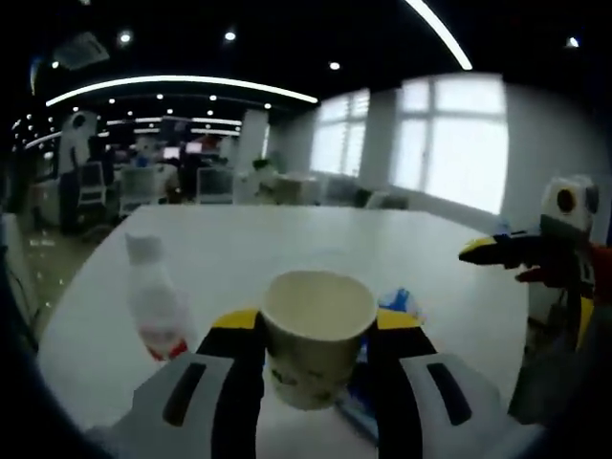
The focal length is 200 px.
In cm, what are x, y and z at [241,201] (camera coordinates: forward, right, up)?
(283.2, -105.7, 33.9)

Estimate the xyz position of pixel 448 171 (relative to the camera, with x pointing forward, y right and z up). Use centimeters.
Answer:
(207.5, 169.6, 66.2)

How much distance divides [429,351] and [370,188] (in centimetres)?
333.2

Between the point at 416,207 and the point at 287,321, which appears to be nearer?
the point at 287,321

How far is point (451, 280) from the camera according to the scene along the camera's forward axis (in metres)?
0.47

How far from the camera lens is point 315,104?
4.50m

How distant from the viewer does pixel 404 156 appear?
8.674 feet

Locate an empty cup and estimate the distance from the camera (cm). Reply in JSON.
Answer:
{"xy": [317, 335], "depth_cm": 8.0}

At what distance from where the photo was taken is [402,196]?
2.71m

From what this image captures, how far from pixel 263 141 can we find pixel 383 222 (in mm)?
5168

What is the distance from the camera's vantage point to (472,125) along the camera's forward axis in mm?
1679

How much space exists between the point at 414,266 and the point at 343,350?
555 millimetres

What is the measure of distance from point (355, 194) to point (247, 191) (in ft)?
5.20

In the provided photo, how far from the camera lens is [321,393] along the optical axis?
9.0 cm

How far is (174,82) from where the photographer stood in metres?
2.89

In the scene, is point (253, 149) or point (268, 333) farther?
point (253, 149)

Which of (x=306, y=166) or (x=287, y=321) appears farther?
(x=306, y=166)

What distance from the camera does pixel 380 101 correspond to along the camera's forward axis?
9.432 ft
